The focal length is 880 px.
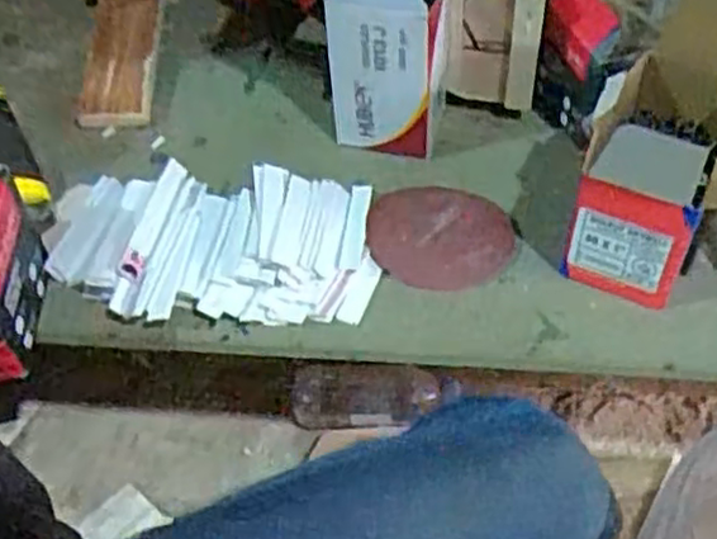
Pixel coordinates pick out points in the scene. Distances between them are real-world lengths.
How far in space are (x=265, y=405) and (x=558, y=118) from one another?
0.359 metres

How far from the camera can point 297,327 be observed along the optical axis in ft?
1.806

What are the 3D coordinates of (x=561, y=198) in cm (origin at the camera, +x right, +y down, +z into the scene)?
(14.2, -5.0, 60.5)

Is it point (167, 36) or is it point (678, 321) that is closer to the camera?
point (678, 321)

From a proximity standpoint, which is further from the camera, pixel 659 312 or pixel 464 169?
pixel 464 169

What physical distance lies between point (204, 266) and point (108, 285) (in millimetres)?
57

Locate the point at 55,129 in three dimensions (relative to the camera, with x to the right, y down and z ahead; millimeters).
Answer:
(-214, -98, 675)

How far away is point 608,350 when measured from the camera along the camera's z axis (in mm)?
533

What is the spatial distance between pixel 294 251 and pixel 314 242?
0.019 m

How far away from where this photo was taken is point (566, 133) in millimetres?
660

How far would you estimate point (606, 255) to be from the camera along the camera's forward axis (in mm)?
541

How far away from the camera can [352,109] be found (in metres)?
0.631

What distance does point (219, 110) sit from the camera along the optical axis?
0.691 meters

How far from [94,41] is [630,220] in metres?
0.446

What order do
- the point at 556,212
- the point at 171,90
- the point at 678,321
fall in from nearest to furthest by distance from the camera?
1. the point at 678,321
2. the point at 556,212
3. the point at 171,90

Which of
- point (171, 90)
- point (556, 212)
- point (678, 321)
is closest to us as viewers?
point (678, 321)

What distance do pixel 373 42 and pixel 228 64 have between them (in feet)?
0.569

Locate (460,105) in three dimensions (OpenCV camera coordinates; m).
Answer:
(0.079, -0.124, 0.676)

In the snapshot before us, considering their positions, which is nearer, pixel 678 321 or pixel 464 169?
pixel 678 321

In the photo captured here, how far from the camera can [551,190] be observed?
615mm

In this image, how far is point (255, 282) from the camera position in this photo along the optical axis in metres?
0.560

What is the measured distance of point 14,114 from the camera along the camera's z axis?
2.252 ft

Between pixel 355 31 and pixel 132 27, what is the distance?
0.223 metres
